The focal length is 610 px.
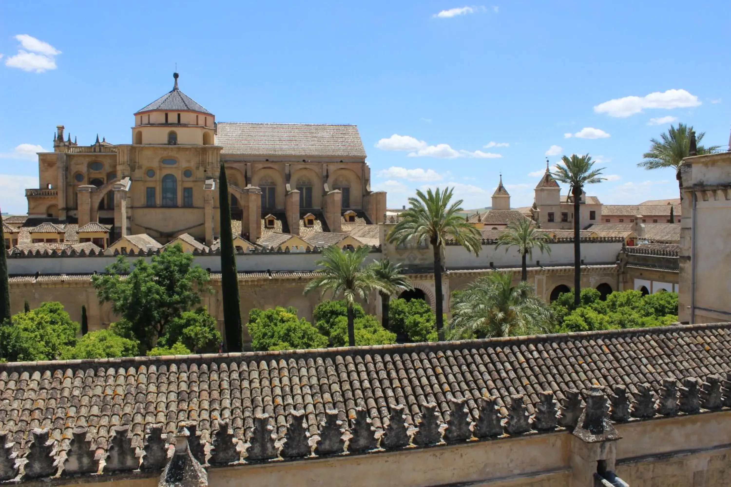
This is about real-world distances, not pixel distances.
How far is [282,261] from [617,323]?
17416 millimetres

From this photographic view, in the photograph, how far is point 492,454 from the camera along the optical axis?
29.4 feet

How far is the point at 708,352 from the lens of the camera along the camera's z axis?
11.6 meters

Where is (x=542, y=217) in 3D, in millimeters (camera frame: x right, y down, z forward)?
(19743, -2917, 68312)

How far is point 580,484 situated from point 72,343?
21488 millimetres

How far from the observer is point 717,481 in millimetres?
10070

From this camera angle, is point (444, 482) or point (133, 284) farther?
point (133, 284)

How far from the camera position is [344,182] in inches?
2067

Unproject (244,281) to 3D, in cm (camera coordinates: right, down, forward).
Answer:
(-628, 196, 3169)

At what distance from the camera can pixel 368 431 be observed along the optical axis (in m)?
8.35

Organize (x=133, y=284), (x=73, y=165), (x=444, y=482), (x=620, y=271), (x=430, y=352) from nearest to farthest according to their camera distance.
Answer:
1. (x=444, y=482)
2. (x=430, y=352)
3. (x=133, y=284)
4. (x=620, y=271)
5. (x=73, y=165)

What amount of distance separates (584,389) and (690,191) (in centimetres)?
1159

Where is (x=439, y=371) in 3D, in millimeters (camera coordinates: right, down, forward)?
(1231, 2113, 10141)

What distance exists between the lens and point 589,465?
28.7 feet

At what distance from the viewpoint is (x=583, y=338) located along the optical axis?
11.6 metres

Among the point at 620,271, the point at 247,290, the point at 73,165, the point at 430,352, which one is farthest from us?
the point at 73,165

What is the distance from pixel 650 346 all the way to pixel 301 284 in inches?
893

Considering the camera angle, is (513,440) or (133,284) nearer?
(513,440)

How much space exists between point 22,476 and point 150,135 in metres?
38.9

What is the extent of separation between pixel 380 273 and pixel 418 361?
1998 cm

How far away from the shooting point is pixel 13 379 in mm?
9078

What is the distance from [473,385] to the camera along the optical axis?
9.91 metres

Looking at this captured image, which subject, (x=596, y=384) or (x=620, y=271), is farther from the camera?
(x=620, y=271)
